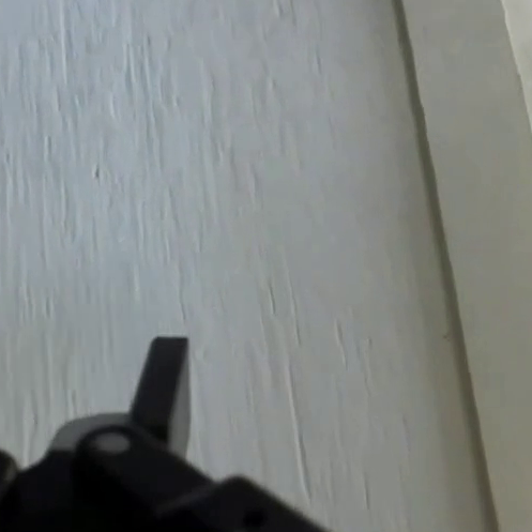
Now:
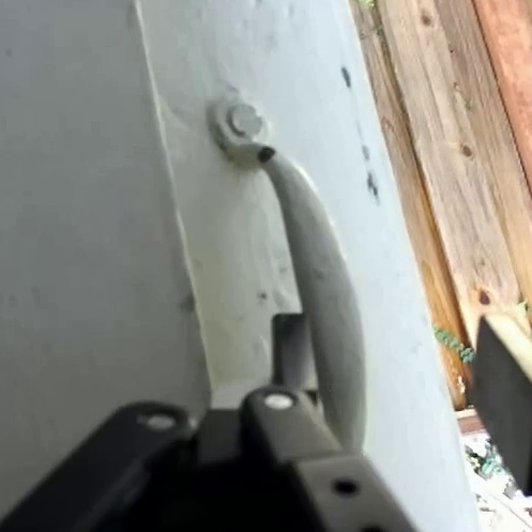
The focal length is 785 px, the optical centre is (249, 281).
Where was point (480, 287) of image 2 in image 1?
out of view
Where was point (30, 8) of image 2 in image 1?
[484, 165]
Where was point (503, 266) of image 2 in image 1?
out of view
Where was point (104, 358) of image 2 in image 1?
[530, 344]
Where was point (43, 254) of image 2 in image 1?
[497, 291]
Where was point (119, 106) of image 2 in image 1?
out of view
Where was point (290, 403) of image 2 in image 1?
on the gripper
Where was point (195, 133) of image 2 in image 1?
out of view
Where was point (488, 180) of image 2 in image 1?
out of view
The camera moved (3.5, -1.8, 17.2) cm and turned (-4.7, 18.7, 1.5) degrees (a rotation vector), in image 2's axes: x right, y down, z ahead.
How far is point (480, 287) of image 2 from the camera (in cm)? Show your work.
Match in image 1: out of view, so can't triangulate
Depth ~ 191.0 cm
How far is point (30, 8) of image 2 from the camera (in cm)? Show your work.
Match in image 1: (484, 165)
Lens distortion: small
Without the rotation = (484, 165) rotated by (4.7, -18.7, -1.5) degrees = (219, 101)
Shift in x = 219 - 30 = 189 px
Pixels from centre = 219 - 249 = -30 px
Depth = (focal length * move right - pixels from centre * move ahead) / shift = (785 * 3.5 - (-30) * 17.2) / 189 = (2747.5 - (-516)) / 189 = 3263.5 / 189 = 17.3 cm
